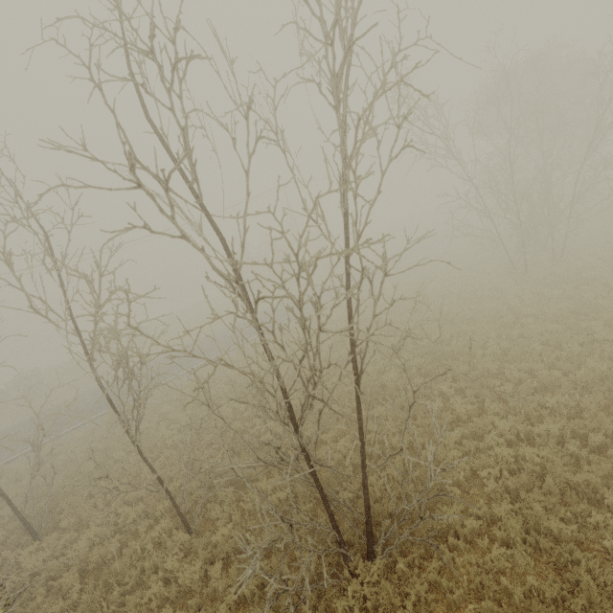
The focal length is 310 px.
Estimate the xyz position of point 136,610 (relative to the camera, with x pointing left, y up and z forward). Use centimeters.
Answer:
(382, -683, 688)

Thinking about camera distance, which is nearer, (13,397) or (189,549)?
(189,549)

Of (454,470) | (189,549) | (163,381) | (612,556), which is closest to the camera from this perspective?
(612,556)

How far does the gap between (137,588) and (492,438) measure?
9784mm

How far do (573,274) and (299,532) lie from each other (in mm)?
16912

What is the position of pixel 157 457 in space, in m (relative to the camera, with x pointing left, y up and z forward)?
(6.24, -6.32, 12.84)

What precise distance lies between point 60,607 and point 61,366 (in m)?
31.2

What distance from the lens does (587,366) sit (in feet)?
31.8

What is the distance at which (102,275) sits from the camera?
23.9ft

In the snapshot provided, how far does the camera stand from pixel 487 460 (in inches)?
299

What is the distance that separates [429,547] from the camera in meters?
6.35

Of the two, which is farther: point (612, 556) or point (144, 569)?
point (144, 569)

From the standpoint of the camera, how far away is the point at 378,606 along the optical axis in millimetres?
5816

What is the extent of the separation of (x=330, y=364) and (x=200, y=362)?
19127 millimetres

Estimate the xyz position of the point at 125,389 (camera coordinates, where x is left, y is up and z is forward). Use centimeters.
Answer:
(1251, -574, 2123)

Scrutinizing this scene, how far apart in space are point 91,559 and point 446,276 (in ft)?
73.8

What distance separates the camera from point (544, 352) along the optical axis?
10828mm

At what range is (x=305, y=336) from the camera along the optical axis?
4469 millimetres

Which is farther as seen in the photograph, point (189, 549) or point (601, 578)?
point (189, 549)

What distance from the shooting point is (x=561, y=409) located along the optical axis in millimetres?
8242

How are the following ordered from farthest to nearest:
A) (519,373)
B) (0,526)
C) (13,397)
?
(13,397) > (0,526) > (519,373)
